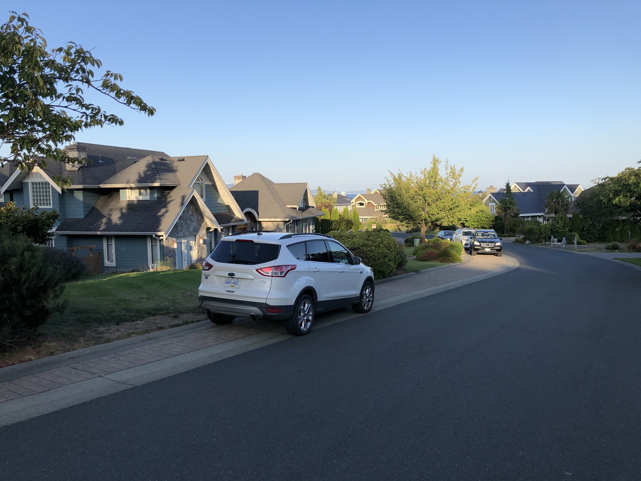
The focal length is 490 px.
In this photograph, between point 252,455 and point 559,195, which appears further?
point 559,195

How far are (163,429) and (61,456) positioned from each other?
0.89 metres

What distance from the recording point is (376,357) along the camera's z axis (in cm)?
748

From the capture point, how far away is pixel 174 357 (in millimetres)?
7242

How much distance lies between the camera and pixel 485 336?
892 centimetres

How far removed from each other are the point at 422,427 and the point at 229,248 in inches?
199

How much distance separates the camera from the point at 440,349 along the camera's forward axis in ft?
26.0

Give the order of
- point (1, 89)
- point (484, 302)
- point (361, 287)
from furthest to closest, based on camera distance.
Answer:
point (484, 302)
point (361, 287)
point (1, 89)

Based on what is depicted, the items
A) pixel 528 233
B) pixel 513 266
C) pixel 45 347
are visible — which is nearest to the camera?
pixel 45 347

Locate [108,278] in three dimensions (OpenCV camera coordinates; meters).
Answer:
(-6.20, 1.12, 14.43)

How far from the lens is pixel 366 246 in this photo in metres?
17.4

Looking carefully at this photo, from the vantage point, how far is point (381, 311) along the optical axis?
11617mm

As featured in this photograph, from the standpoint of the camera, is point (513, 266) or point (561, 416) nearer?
point (561, 416)

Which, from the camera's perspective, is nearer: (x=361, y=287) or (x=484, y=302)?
(x=361, y=287)

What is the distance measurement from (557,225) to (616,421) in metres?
51.1

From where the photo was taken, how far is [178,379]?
629 centimetres

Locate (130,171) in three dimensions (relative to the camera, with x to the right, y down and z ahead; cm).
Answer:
(-968, -352, 2520)

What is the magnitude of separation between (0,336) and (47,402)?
1.88 metres

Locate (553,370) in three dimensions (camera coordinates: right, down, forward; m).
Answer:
(3.27, 1.82, 6.94)

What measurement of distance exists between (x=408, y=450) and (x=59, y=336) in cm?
593

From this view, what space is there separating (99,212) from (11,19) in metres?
16.4

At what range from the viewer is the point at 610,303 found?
1341cm

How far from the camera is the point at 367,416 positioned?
5.18 m
